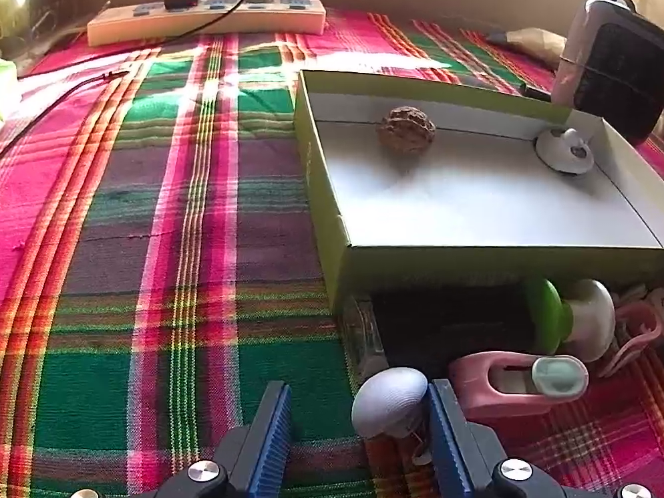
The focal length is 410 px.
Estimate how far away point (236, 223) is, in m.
0.172
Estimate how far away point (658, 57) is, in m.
0.253
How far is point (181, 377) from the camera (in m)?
0.126
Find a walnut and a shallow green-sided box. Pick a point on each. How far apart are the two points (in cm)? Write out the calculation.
Walnut: at (407, 130), depth ≈ 20.7 cm
Shallow green-sided box: at (473, 208), depth ≈ 20.7 cm
Difference across the image ≈ 5.5 cm
Depth difference = 20.7 - 20.7 = 0.0 cm
Straight-line distance = √(difference across the image² + depth difference²) = √(5.5² + 0.0²) = 5.5 cm
